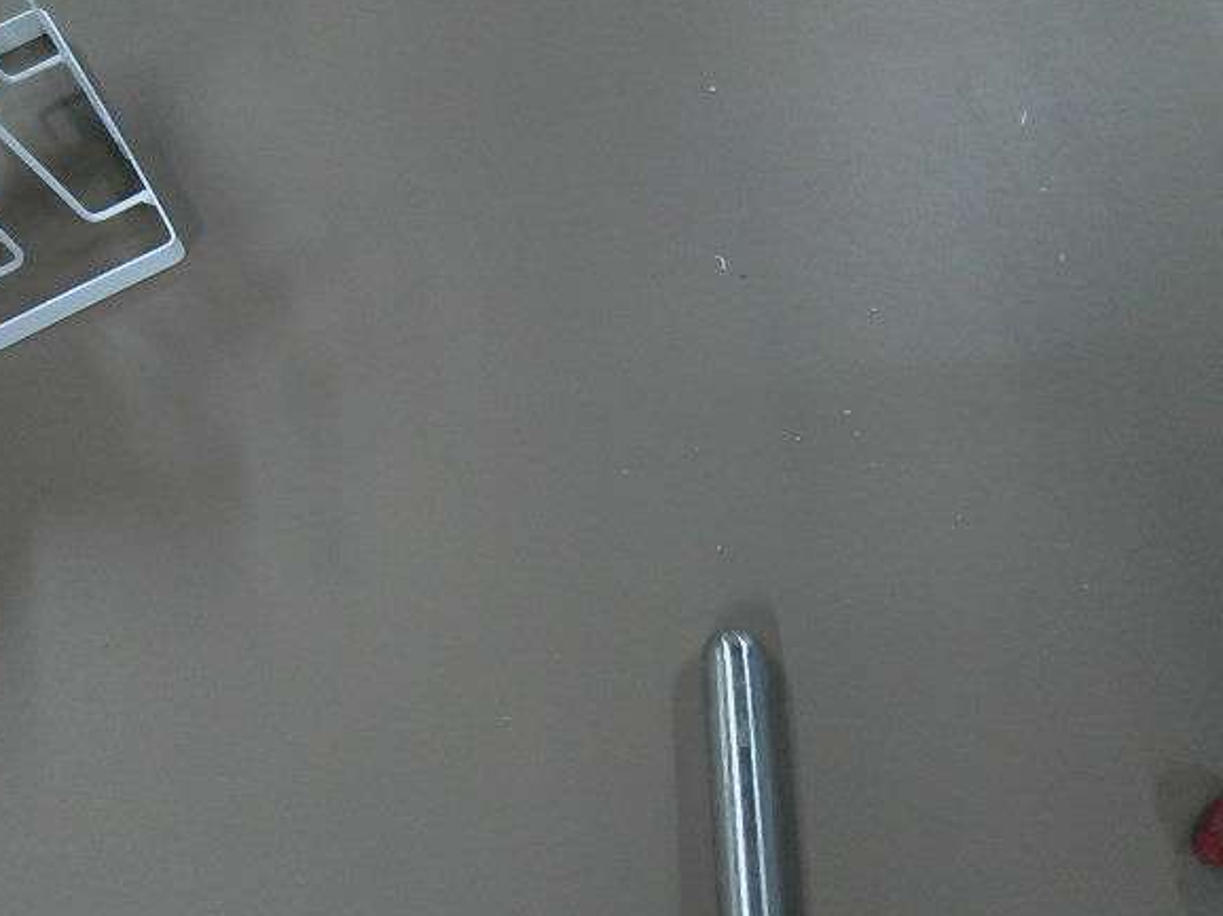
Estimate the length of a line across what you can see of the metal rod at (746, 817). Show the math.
True span ≈ 2.2 cm
Edges: (716, 819), (778, 816)
Apparent span = √((778 - 716)² + (819 - 816)²) = 62 px
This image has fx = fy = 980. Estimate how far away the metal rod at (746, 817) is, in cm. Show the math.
Depth = focal length × true span / apparent span = 980 × 2.2 / 62 = 34.8 cm
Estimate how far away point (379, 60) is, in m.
0.44
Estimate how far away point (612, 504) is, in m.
0.40
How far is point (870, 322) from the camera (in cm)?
42.3
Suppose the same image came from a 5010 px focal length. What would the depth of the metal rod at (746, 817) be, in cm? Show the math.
Depth = focal length × true span / apparent span = 5010 × 2.2 / 62 = 177.8 cm
